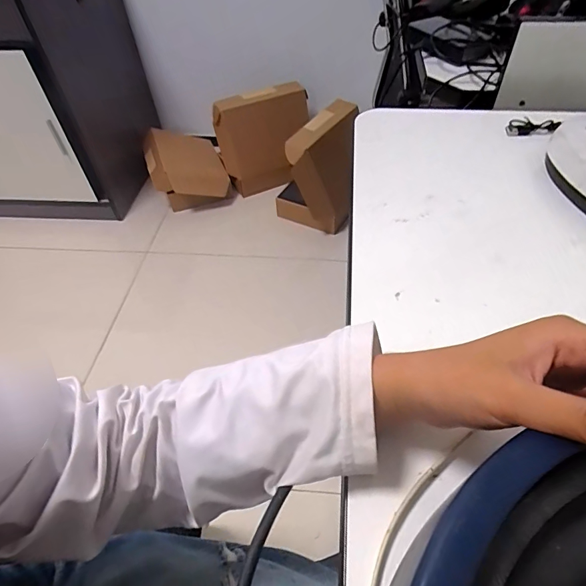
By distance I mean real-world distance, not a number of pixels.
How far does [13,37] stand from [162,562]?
4.648 ft

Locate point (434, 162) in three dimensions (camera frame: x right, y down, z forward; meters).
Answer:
(0.159, -0.145, 0.466)

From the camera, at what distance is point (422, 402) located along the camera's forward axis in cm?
20.2

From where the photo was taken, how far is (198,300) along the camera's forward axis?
4.824 ft

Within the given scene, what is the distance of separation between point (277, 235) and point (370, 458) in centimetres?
133.6

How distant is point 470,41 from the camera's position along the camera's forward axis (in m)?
0.652

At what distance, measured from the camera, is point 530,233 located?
0.385m

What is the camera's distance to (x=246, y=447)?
0.239 m

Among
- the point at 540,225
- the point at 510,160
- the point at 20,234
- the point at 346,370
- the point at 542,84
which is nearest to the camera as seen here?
the point at 346,370

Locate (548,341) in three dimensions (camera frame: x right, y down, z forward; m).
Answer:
(0.116, 0.022, 0.181)

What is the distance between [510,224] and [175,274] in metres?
1.244

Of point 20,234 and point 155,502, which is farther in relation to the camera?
point 20,234

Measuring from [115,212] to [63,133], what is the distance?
30.0cm

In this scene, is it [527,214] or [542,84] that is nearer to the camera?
[527,214]

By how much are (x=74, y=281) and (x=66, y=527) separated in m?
1.461

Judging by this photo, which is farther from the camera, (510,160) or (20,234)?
(20,234)

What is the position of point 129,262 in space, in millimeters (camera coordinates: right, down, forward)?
(-594, -106, 1504)

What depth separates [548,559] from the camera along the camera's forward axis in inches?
6.58

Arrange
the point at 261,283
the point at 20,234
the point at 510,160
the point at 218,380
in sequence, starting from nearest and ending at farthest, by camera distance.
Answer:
the point at 218,380 < the point at 510,160 < the point at 261,283 < the point at 20,234

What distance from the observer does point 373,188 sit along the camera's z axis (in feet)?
1.422

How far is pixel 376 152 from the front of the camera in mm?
483

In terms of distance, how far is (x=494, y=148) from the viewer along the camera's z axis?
1.585 feet

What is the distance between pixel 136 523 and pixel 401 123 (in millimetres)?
523
